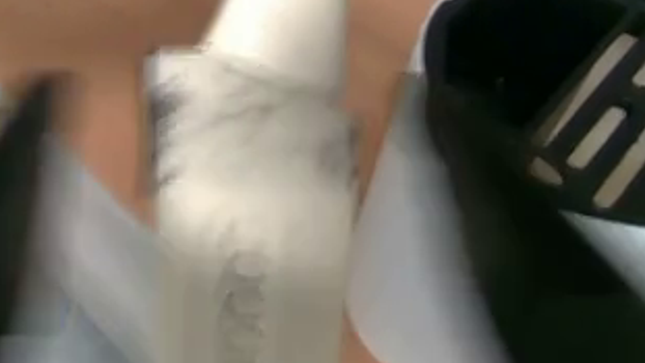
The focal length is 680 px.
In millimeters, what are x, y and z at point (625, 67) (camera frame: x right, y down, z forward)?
(128, -50, 317)

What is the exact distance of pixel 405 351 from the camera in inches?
15.76

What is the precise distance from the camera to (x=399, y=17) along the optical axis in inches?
24.54

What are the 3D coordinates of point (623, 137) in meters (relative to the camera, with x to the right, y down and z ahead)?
(0.119, -0.019, 0.302)

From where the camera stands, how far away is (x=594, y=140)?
302 mm

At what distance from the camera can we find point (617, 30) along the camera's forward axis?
325 millimetres

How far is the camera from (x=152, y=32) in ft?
1.937

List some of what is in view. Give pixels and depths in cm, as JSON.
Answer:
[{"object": "black slotted insert", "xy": [606, 129], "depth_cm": 30.5}]

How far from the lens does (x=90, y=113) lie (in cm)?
52.3

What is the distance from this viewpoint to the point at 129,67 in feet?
1.844

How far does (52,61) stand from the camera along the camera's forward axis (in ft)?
1.840
